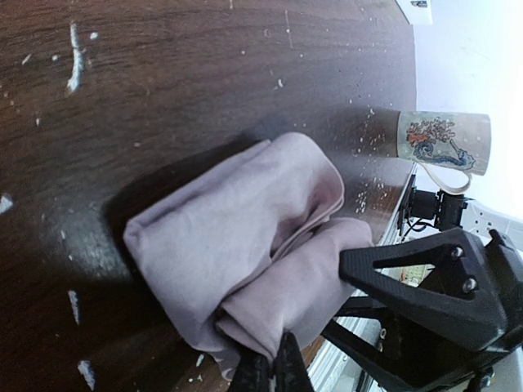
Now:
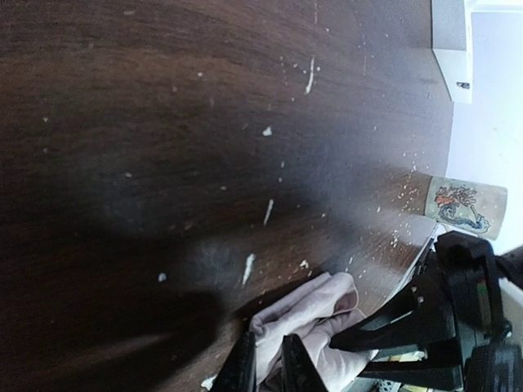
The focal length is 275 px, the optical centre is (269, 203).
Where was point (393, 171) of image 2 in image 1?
[335, 128]
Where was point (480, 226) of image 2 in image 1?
[463, 162]
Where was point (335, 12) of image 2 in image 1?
out of view
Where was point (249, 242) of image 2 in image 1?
[67, 351]
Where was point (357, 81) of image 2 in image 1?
[215, 21]
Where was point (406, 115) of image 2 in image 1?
[343, 49]
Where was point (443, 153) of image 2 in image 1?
[409, 82]
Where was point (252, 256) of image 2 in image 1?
[83, 362]
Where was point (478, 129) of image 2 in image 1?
[444, 50]
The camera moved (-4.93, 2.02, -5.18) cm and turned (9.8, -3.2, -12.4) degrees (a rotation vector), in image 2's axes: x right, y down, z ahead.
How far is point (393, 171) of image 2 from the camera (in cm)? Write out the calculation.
Match in image 1: (335, 128)
Lens distortion: too large to triangulate
Estimated depth ≈ 21.6 cm
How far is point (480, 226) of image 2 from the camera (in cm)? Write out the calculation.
Match in image 1: (463, 162)
Lens distortion: too large to triangulate
Estimated depth ≈ 35.0 cm
